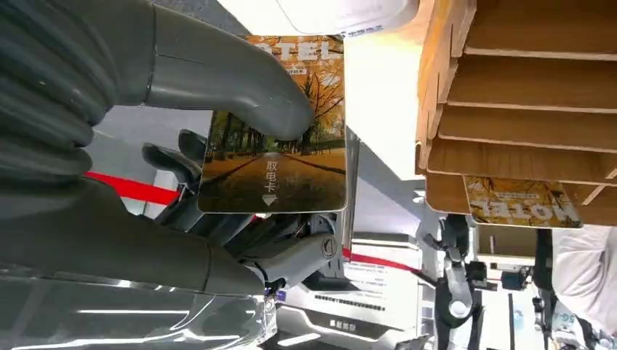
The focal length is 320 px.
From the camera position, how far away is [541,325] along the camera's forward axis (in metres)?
3.670

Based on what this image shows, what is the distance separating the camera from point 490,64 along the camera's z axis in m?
0.174

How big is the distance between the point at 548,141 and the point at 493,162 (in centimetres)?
3.5

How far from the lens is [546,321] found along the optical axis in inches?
142.76

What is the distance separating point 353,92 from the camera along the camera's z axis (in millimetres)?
347

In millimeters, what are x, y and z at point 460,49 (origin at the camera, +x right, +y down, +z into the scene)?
(71, -60, 146)

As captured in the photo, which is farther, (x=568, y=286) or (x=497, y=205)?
(x=568, y=286)

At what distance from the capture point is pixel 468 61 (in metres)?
0.176

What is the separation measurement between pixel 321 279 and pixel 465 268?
950mm

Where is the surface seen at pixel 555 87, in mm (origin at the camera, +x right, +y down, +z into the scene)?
(130, -47, 165)

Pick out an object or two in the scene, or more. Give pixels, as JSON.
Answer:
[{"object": "hotel key card", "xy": [273, 139]}]

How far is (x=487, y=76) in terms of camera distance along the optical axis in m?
0.171

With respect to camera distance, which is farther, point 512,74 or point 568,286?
point 568,286

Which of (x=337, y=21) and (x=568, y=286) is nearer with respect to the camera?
(x=337, y=21)

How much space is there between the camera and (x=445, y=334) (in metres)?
1.719

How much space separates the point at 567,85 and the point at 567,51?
0.034 metres

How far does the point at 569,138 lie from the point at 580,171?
1.49 inches

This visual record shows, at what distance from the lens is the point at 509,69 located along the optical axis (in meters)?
0.172
